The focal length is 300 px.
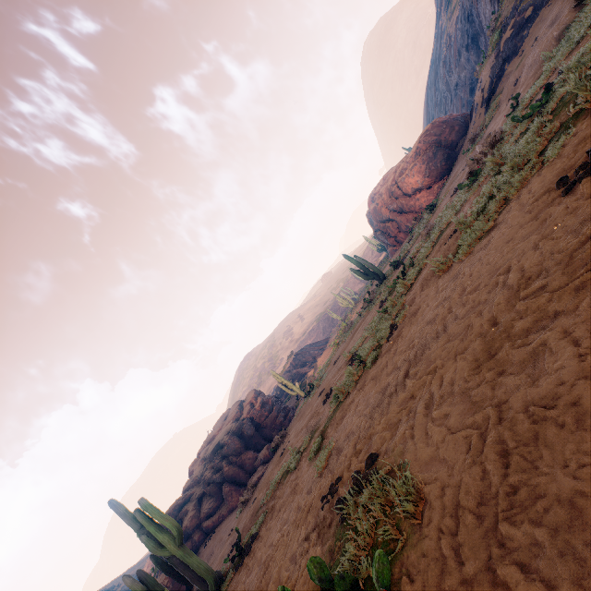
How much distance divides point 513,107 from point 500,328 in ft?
36.9

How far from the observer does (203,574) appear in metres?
7.59

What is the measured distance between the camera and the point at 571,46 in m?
7.47

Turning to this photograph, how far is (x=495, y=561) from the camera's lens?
57.8 inches

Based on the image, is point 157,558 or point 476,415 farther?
point 157,558

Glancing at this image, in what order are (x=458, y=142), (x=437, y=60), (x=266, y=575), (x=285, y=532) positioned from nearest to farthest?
(x=266, y=575)
(x=285, y=532)
(x=458, y=142)
(x=437, y=60)

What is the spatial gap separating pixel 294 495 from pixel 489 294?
18.9 ft

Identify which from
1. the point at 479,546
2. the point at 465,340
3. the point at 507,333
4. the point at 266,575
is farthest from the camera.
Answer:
the point at 266,575

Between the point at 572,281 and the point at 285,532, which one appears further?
the point at 285,532

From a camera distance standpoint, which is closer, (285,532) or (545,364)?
(545,364)

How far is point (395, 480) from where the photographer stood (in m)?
2.84

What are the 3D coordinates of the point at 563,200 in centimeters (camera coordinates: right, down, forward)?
(282, -100, 311)

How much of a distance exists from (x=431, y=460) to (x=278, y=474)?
9.14 m

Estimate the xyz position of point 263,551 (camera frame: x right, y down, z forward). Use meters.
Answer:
(-0.64, 5.15, 5.94)

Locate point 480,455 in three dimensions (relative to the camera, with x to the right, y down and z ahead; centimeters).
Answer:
(126, 109, 201)

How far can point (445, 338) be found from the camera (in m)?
3.79

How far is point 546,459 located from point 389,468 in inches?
71.7

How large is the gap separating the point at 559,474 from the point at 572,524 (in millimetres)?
216

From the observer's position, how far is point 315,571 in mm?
2355

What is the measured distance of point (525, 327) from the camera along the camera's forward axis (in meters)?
2.39

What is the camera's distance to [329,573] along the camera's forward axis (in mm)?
2314

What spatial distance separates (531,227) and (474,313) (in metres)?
1.18

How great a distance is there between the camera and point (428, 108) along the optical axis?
57.4 meters
